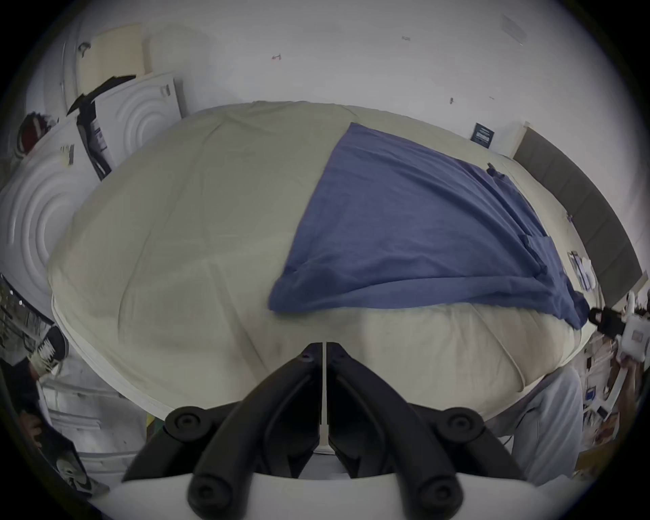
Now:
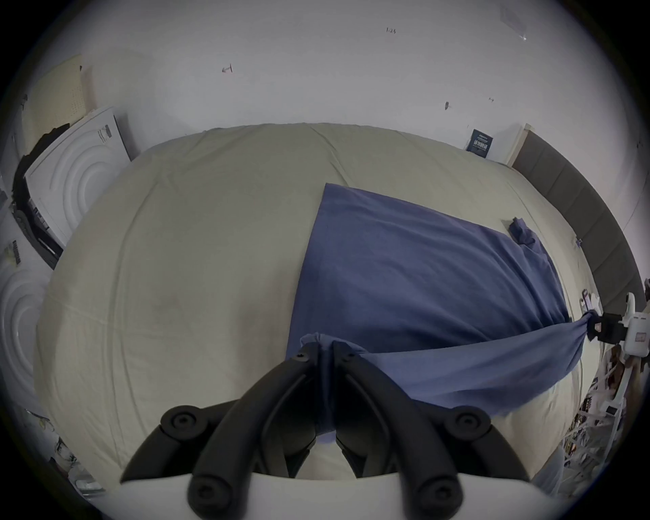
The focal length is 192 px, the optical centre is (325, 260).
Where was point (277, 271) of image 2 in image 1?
[324, 145]
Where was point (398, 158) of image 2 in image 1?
[403, 126]
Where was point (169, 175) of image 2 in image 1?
[235, 117]
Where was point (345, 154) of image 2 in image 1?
[365, 118]
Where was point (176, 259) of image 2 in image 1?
[256, 140]
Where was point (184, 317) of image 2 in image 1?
[263, 155]
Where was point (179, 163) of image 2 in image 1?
[241, 112]
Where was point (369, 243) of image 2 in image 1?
[377, 145]
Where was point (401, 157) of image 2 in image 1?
[405, 126]
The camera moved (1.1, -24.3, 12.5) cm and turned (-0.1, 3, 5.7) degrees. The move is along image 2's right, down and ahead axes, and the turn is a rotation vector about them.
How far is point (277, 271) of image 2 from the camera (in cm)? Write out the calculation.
Match in image 1: (324, 145)
Lens distortion: too large to triangulate
Depth by eye ≈ 21.8 cm
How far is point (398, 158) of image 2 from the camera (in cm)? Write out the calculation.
Match in image 1: (403, 126)
Lens distortion: too large to triangulate
Depth by eye ≈ 43.7 cm
